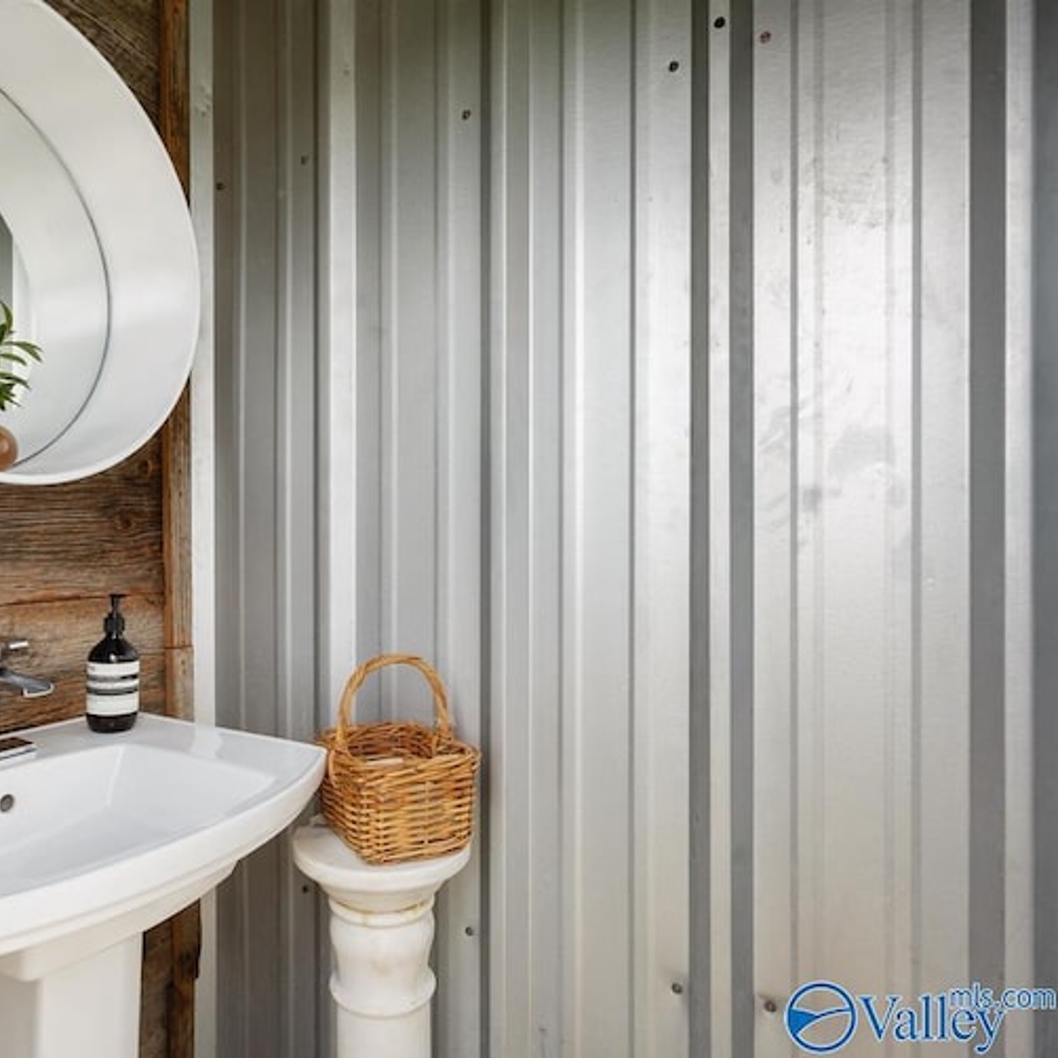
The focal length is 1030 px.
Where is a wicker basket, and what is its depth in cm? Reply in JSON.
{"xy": [399, 778], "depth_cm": 135.7}
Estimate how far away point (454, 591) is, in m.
1.545
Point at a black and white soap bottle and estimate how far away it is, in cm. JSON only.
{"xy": [112, 677], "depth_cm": 147.7}
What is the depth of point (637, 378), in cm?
138.9
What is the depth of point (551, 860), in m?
1.461
